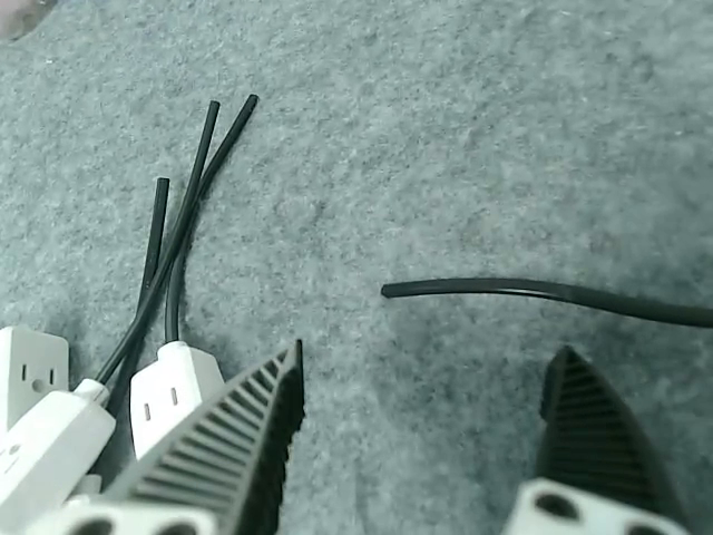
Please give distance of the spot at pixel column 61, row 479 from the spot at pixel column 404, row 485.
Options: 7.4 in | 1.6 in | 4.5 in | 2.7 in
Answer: 4.5 in
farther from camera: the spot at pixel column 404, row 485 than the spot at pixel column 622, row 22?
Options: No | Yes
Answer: No
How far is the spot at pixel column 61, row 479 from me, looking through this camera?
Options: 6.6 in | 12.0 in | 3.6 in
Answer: 6.6 in
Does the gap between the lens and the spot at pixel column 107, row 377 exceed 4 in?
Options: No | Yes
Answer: Yes
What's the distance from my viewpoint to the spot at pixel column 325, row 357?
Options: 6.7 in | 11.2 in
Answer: 6.7 in
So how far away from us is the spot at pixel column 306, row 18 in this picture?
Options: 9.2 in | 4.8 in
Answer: 9.2 in
